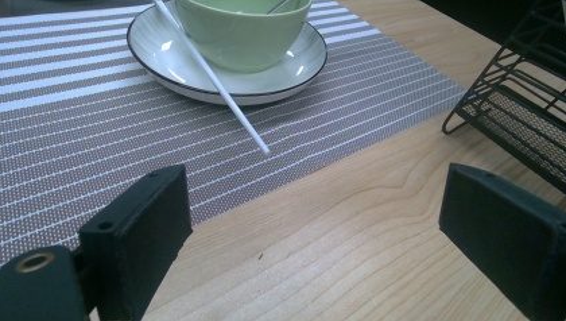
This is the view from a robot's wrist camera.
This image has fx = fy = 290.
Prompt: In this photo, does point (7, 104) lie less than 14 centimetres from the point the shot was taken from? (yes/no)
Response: no

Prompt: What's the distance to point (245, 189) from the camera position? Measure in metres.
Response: Its depth is about 0.203 metres.

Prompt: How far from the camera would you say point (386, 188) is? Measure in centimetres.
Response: It's roughly 22.1 centimetres from the lens.

